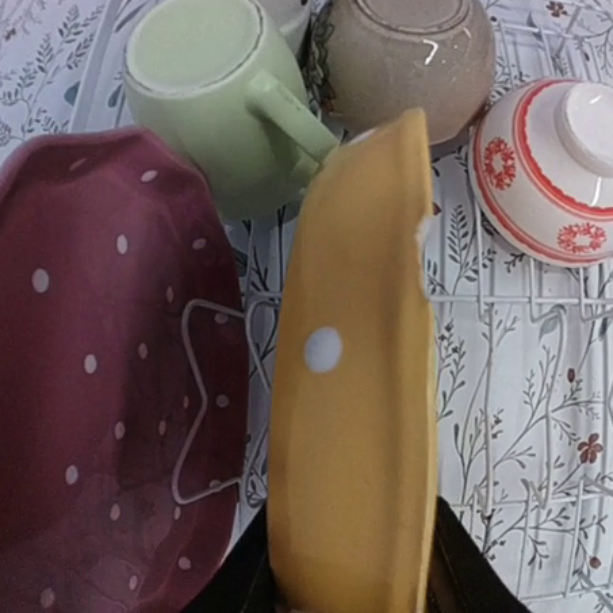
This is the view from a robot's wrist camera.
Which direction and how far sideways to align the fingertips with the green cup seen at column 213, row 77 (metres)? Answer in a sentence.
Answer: The horizontal offset in the image from the tool tip to the green cup seen at column 213, row 77 is 0.049 m to the left.
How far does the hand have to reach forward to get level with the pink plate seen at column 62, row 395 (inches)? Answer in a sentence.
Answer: The gripper's remaining advance to be level with the pink plate seen at column 62, row 395 is 1.0 in.
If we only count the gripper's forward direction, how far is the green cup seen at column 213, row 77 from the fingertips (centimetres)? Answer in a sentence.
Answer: Looking down the gripper's axis, the fingertips are behind the green cup seen at column 213, row 77 by 9.7 cm.
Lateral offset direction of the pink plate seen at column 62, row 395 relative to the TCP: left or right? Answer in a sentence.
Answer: For alignment with the pink plate seen at column 62, row 395, the direction of travel is left.
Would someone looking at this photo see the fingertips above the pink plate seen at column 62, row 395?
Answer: No.
